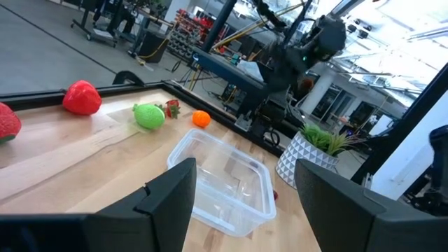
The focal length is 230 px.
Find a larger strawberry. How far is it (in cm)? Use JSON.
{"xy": [81, 102], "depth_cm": 36.4}
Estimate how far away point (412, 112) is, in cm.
67.0
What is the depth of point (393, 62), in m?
4.21
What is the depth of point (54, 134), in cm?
28.3
